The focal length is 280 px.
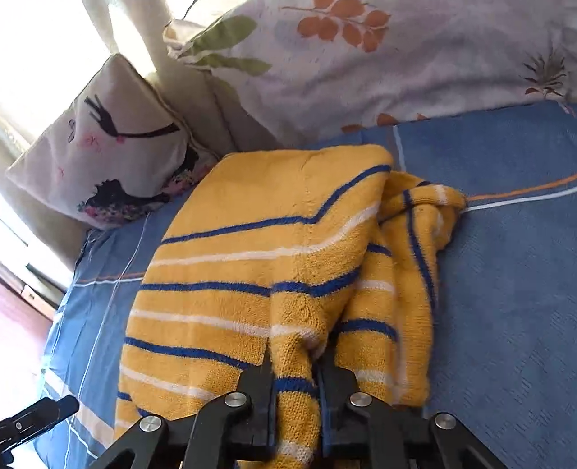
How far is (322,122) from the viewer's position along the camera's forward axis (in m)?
0.311

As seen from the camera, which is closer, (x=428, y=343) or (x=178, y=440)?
(x=178, y=440)

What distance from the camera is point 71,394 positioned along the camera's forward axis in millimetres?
253

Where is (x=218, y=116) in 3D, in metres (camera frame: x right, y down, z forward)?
(-0.103, -0.179, 0.377)

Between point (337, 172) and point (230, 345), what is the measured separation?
119mm

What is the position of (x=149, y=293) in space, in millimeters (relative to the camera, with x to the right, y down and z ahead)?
(-100, 39, 177)

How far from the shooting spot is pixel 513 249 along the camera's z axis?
0.424 ft

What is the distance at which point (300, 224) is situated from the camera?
0.482 ft

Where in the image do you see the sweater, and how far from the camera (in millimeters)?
(253, 260), 152 millimeters

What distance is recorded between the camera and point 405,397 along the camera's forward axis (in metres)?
0.093

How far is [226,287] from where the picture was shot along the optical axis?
149mm

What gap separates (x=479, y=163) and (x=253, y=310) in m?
0.207

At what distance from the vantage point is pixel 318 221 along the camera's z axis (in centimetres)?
14.2

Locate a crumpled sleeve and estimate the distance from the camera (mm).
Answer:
(424,215), 143 mm

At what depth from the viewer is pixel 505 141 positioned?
181 mm

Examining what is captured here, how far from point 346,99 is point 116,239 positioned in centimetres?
44.3

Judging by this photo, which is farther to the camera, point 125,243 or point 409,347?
point 125,243

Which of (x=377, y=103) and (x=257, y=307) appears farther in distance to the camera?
(x=377, y=103)
